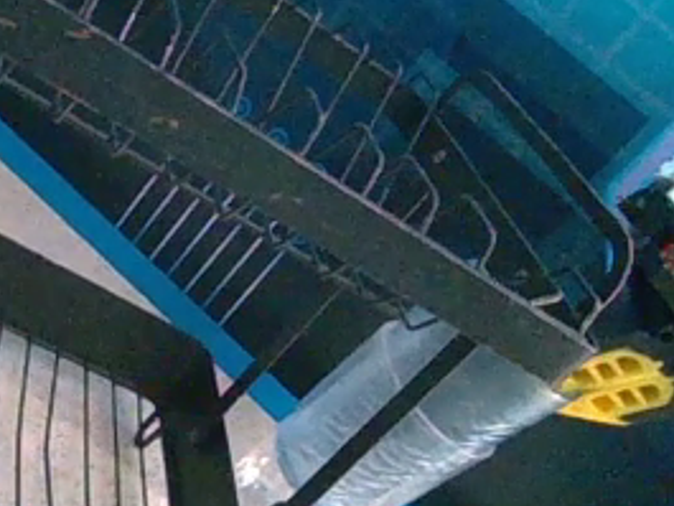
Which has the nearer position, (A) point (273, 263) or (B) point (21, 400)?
(B) point (21, 400)

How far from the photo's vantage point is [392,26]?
67.7 cm

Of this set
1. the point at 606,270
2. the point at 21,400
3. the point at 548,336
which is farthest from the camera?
the point at 21,400

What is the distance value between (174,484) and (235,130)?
29.3 cm

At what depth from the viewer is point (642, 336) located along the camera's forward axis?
0.468 meters

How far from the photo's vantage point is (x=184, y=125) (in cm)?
24.6

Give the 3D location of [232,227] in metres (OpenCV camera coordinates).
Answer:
(-0.078, -0.019, 0.733)

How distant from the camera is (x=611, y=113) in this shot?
2.153 feet

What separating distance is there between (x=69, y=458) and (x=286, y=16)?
24.7cm

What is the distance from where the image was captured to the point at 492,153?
67.8 cm

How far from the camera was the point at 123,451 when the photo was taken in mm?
536

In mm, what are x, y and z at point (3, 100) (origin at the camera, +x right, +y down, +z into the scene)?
(-263, -122, 758)

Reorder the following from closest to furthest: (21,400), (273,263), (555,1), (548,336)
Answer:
(548,336)
(21,400)
(555,1)
(273,263)

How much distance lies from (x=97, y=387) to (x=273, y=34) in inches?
9.33

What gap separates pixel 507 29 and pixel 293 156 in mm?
436

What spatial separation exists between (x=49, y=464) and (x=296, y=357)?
0.914 feet

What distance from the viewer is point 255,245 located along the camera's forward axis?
0.731 m

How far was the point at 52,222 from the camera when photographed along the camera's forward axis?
26.77 inches

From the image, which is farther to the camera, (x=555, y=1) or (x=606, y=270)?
(x=555, y=1)

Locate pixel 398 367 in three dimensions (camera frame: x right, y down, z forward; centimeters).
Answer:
(2.6, 5.2, 45.9)

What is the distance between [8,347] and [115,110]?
0.332 metres

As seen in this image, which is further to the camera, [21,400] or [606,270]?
[21,400]

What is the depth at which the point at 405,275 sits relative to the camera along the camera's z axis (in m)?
0.286
